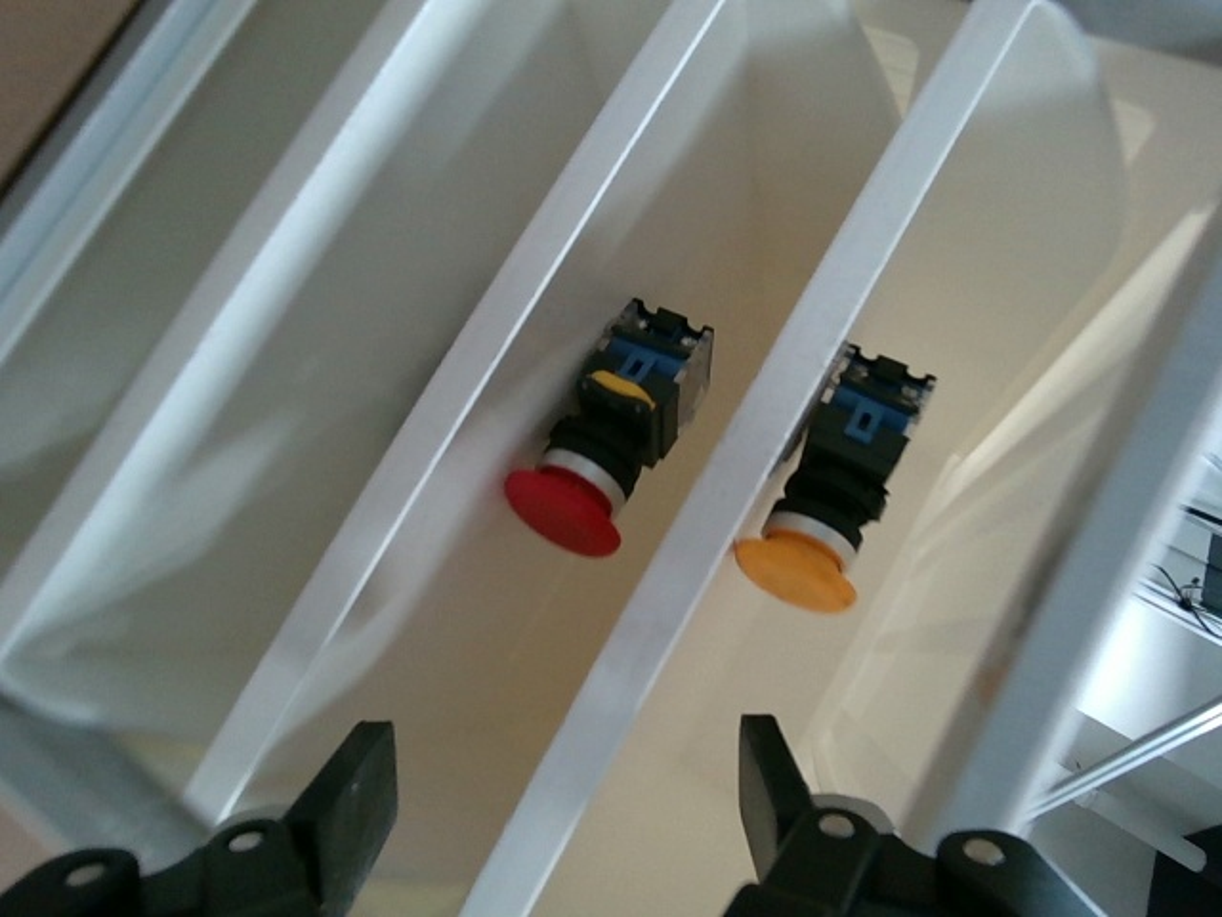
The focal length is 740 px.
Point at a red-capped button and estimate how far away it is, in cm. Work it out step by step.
Pixel: (554, 501)
Edges: (512, 473), (617, 543)
Size in pixels = √((617 - 512)² + (543 - 473)²) = 126 px
Physical size ≈ 3.6 cm
Distance = focal length · physical size / size in pixels = 740 · 3.6 / 126 = 21.1 cm
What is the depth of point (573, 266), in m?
0.18
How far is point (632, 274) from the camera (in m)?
0.21
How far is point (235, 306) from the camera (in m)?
0.18
